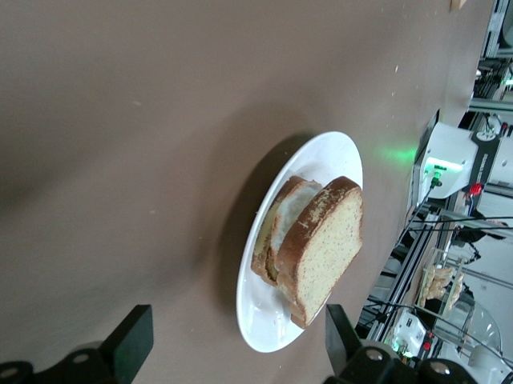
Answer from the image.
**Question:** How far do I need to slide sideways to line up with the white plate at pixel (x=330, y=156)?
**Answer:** Right: 8.1 centimeters.

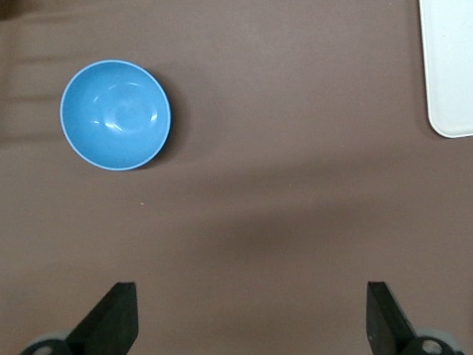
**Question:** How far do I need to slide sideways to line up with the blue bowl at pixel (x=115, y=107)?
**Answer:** Left: 20.4 centimeters.

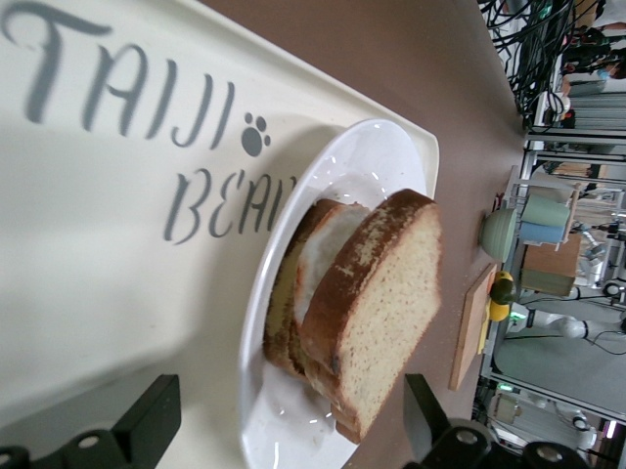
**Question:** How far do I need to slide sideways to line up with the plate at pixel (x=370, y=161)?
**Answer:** Right: 4.4 centimeters.

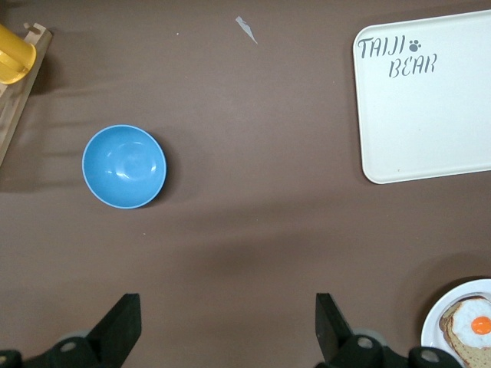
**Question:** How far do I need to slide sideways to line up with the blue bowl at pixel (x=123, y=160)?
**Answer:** Left: 20.4 centimeters.

